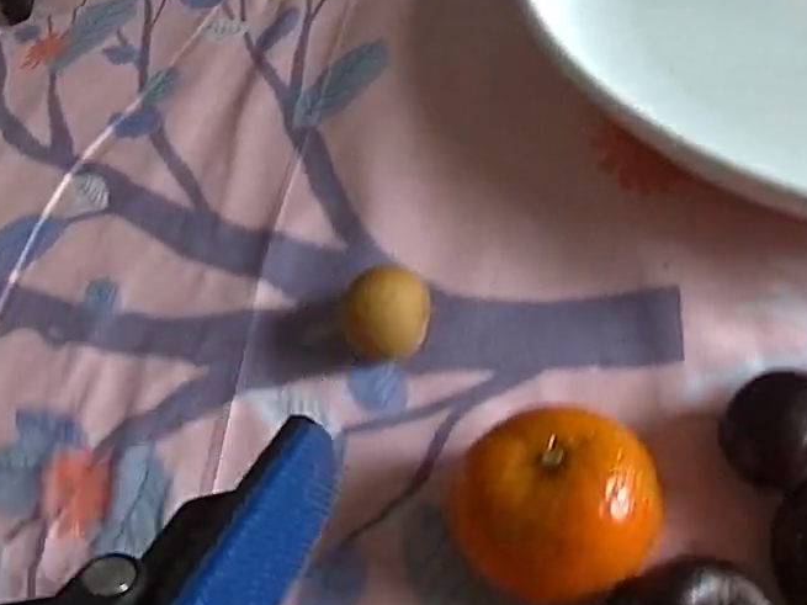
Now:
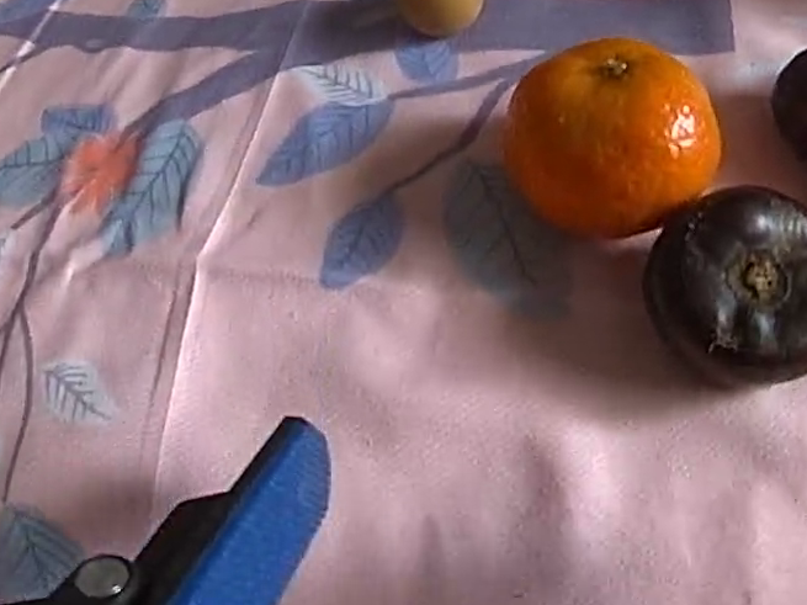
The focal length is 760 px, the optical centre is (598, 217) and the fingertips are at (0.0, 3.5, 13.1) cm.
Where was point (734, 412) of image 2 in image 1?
out of view
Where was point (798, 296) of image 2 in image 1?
out of view
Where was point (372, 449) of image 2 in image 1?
out of view
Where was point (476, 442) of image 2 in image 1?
out of view
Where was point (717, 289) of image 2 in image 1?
out of view
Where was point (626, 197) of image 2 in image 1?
[566, 585]
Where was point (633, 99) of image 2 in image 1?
[568, 498]
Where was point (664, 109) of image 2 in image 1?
[600, 499]
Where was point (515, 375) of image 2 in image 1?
out of view
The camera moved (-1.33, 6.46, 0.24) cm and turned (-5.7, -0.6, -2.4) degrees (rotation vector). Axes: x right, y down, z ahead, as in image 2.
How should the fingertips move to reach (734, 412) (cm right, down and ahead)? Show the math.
Same point in image 1: out of view, so can't triangulate
Depth by eye: about 14.7 cm
Right of the camera = (x - centre x) * depth / focal length = (734 - 598) * 14.7 / 760 = 2.6 cm
Down from the camera = (y - centre y) * depth / focal length = (412 - 217) * 14.7 / 760 = 3.8 cm
Offset = (right, down, depth) - fingertips = (2.6, 3.8, 14.7) - (0.0, 3.5, 13.1) = (2.6, 0.3, 1.6) cm
Between the fingers? maybe
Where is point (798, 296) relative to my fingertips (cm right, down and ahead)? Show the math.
Same point in image 1: out of view, so can't triangulate
Depth by eye: about 14.2 cm
Right of the camera: about 3.9 cm
Down from the camera: about 1.5 cm
Offset = (right, down, depth) - fingertips = (3.9, 1.5, 14.2) - (0.0, 3.5, 13.1) = (3.9, -2.0, 1.1) cm
Between the fingers? no
